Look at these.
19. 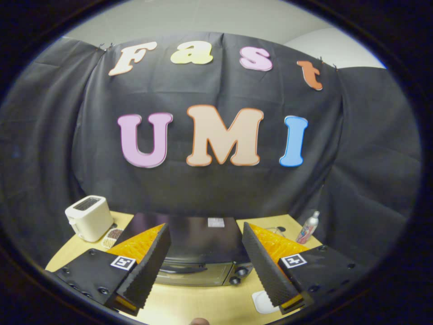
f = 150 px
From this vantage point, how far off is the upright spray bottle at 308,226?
Approx. 47.7 centimetres
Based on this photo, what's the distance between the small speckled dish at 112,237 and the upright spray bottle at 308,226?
Approx. 82.2 centimetres
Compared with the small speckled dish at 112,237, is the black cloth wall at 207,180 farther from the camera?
Yes
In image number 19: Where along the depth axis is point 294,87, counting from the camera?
Approx. 68.4 centimetres
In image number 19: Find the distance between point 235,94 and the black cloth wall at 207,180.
Approx. 51.5 centimetres
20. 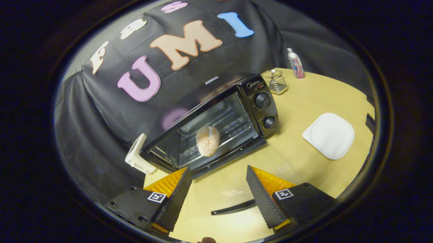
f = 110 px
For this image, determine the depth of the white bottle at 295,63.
Approx. 38.0 centimetres
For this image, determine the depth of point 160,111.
Approx. 67.8 centimetres
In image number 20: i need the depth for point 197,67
Approx. 56.4 centimetres
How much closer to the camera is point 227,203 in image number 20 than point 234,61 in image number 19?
42.9 centimetres
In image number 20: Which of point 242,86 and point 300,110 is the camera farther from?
Point 300,110
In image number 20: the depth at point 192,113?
Approx. 18.9 centimetres
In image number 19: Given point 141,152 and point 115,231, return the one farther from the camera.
Point 141,152
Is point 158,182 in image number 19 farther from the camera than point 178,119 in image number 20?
Yes
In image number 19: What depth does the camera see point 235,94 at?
Approx. 66.1 centimetres
